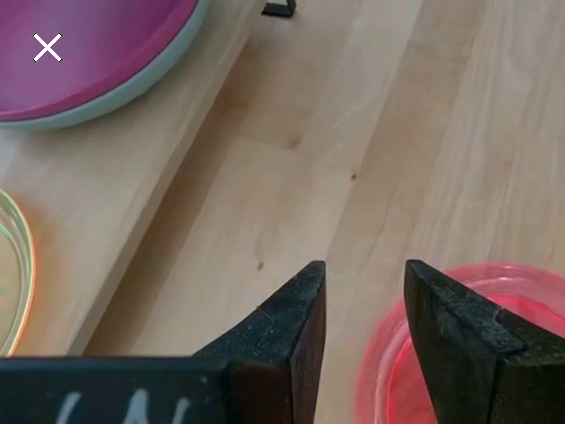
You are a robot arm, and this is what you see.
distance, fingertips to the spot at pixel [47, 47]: 264 millimeters
